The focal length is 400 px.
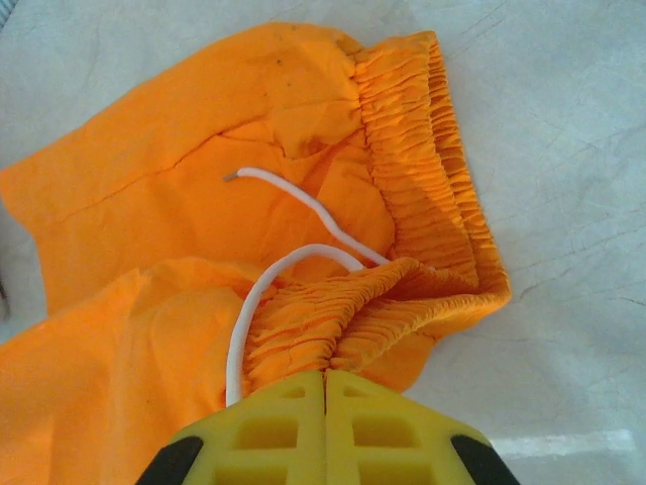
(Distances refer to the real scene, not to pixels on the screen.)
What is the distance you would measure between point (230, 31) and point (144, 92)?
83 millimetres

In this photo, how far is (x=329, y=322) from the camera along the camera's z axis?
0.371ft

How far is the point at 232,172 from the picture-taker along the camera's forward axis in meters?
0.276

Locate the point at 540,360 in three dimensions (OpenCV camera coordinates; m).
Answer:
(0.114, 0.060, 0.202)

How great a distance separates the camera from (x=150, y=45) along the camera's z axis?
335mm

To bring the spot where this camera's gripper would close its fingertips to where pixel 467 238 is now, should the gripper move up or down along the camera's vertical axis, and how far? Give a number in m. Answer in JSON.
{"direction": "up", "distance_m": 0.037}

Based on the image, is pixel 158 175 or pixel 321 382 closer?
pixel 321 382

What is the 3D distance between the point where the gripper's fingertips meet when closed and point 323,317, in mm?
27

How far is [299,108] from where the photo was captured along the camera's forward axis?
0.732 feet

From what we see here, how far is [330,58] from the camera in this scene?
0.680ft

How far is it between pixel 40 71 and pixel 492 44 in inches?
18.40

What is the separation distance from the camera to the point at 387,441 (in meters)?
0.072

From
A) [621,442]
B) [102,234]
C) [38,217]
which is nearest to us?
[621,442]

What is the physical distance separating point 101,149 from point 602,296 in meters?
0.384

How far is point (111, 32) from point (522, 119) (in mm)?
360

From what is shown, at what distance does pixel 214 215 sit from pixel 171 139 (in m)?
0.069

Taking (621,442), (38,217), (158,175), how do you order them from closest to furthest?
(621,442) → (158,175) → (38,217)

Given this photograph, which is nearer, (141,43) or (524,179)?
(524,179)

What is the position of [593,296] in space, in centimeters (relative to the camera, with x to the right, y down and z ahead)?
(13.1, 2.5, 18.8)

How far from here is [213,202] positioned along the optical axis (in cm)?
28.9

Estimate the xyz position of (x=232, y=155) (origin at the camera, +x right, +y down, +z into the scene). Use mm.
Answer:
(-59, -61, 274)

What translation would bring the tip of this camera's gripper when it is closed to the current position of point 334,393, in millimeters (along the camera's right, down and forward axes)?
(2, -6, -15)

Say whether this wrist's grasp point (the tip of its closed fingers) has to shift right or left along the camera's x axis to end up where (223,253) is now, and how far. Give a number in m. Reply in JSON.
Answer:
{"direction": "left", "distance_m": 0.069}

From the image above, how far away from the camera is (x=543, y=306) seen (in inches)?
7.84

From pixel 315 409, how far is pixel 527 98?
0.622 feet

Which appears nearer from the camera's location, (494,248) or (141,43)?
(494,248)

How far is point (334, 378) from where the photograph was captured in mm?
85
